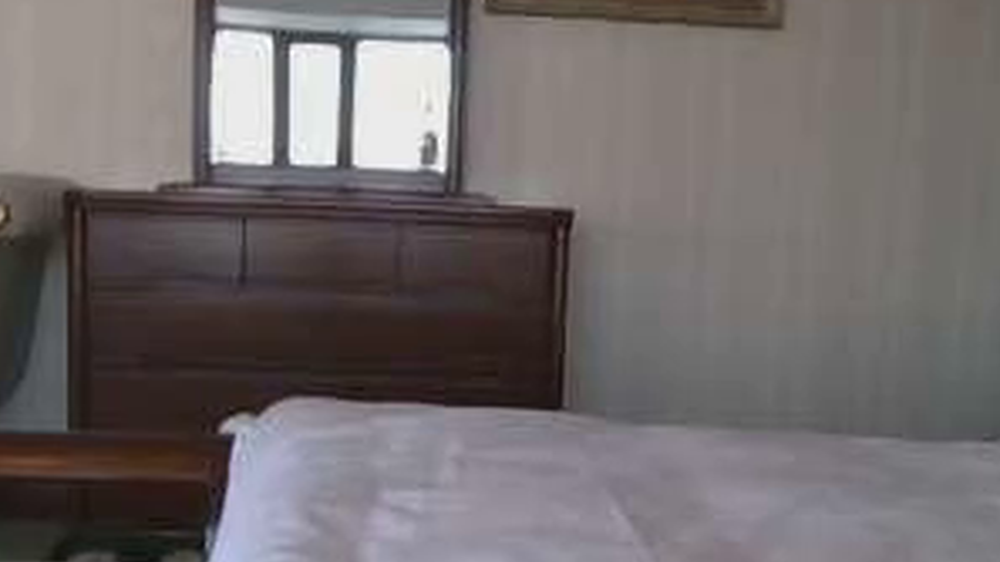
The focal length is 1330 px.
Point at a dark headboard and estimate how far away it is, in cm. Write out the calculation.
Position in the image: (223, 304)
Opposite edges: (72, 309), (563, 309)
Span in pixels = 563 - 72 = 491 px
Real span ≈ 112.2 cm
Distance from the camera = focal length · real span / span in pixels = 1330 · 112.2 / 491 = 303.9 cm
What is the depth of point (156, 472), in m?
1.61
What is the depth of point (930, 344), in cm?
373.2
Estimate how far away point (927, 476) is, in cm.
138.1
